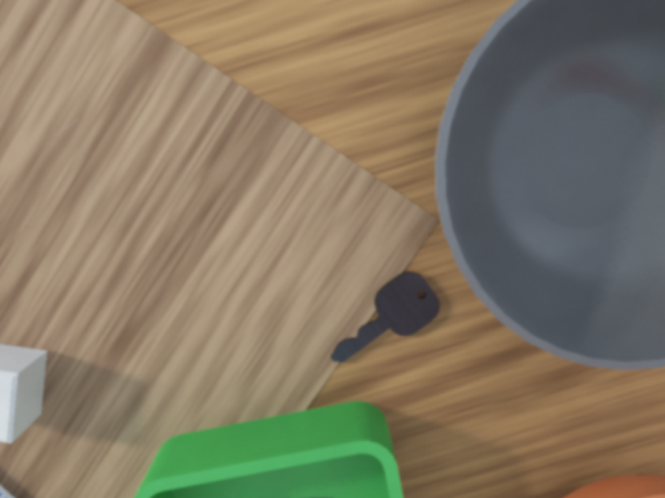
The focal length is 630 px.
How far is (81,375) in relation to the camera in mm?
274

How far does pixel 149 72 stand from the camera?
25.2cm

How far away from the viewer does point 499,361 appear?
0.28 meters

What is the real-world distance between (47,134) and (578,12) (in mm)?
212

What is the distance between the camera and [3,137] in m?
0.26

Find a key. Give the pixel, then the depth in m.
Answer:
(393,314), 0.269 m

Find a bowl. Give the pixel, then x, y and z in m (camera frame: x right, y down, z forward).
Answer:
[616, 160], at (0.117, -0.037, 0.258)

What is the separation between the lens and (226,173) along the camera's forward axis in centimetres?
26.0

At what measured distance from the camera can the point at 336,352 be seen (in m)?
0.27

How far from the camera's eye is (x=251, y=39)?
25.1 centimetres

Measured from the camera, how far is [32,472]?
0.28 meters

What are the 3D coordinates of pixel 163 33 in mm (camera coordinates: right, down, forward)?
(-67, -86, 250)

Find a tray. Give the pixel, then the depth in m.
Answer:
[266, 448], 0.251 m

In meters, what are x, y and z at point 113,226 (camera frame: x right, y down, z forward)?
(-0.091, -0.009, 0.263)

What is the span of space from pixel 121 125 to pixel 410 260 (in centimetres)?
13.2
